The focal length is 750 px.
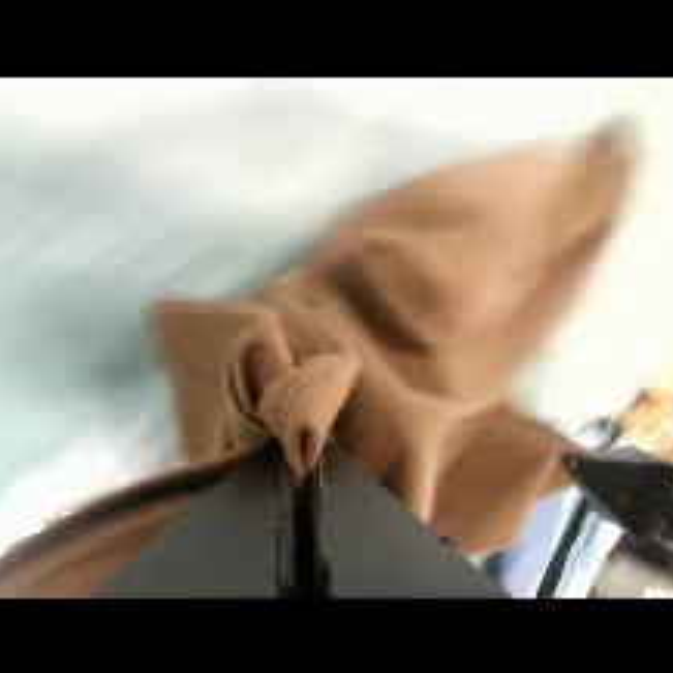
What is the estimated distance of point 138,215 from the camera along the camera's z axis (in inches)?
9.79

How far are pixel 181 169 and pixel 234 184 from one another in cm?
3.0

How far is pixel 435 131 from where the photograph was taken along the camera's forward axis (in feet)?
1.238

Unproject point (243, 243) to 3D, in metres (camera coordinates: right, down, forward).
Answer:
(-0.038, -0.038, 0.302)

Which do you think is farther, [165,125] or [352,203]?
[352,203]

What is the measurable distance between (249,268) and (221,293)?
1.8 centimetres

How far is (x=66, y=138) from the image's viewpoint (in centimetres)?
21.3

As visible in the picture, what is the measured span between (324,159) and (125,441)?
14.5 cm

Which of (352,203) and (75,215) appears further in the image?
(352,203)

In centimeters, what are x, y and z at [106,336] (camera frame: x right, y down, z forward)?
(-8.0, 0.0, 25.8)

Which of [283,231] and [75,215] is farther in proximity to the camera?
[283,231]

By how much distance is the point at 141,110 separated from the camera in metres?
0.230

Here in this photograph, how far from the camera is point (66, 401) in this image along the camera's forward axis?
25.4 cm

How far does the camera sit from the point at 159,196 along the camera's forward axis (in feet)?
0.830

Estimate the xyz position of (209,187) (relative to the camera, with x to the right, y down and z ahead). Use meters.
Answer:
(-0.046, -0.054, 0.271)

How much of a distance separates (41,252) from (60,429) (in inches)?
2.61

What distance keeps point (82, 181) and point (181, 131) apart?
4.1 cm

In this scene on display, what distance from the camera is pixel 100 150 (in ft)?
0.736

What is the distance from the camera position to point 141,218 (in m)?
0.251

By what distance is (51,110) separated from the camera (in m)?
0.204

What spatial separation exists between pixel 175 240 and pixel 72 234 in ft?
0.149
